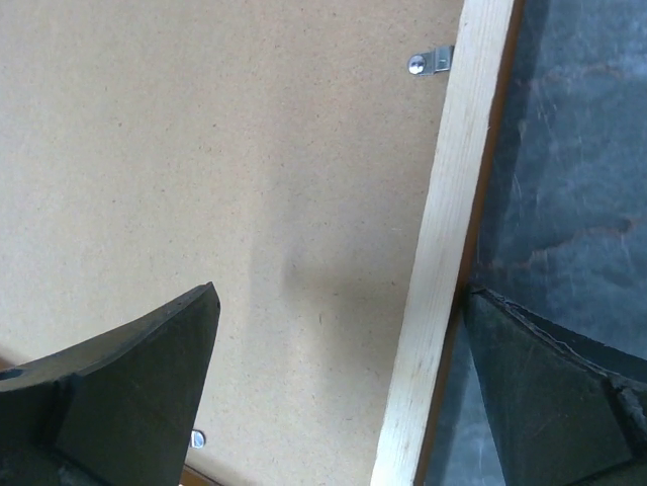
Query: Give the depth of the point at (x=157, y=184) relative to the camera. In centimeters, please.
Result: It's about 21.3 centimeters away.
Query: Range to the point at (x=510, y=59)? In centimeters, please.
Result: That's 13.8 centimeters.
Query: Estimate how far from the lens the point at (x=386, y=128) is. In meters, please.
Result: Around 0.160 meters.
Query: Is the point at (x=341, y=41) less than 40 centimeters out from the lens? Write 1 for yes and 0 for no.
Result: 1
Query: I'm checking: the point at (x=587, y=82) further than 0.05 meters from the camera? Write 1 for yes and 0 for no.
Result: 1
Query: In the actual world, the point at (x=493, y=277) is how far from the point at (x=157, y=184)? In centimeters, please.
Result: Best guess: 15.8 centimeters.
